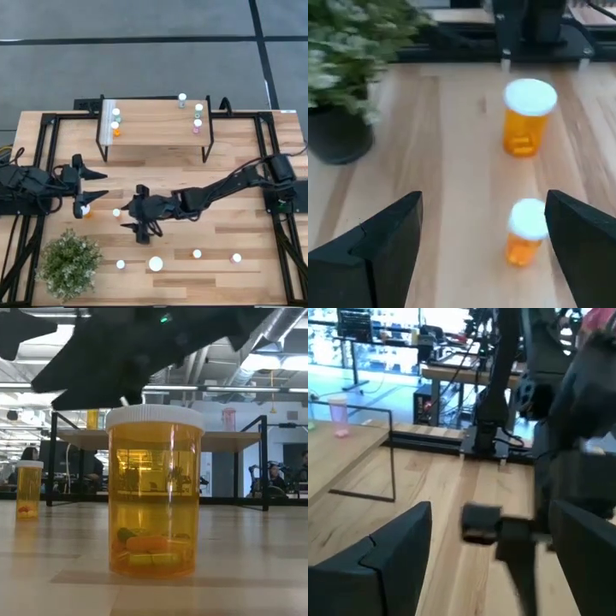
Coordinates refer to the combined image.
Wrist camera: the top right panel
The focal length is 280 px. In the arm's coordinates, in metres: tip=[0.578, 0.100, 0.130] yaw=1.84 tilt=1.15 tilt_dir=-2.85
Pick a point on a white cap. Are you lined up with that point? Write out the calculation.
White cap: at (526, 231)
Going straight down, the gripper lands at: (485, 305)
Gap right in the image: about 0.026 m
Gap up in the image: about 0.024 m
Image right, in the arm's axes = (cos(yaw), sin(yaw)) = (cos(1.84), sin(1.84)) = (-0.266, 0.964)
Image up, in the arm's axes = (-sin(yaw), cos(yaw)) = (-0.964, -0.266)
Move = gap right * image right + gap up * image up = 0.026 * (-0.266, 0.964) + 0.024 * (-0.964, -0.266) = (-0.030, 0.019) m
Goal = tip + move = (0.578, 0.100) + (-0.030, 0.019) = (0.548, 0.119) m
Length of the move = sqrt((-0.030)^2 + 0.019^2) = 0.036 m
Lined up (within 0.02 m)? 0.036 >= 0.02, so no
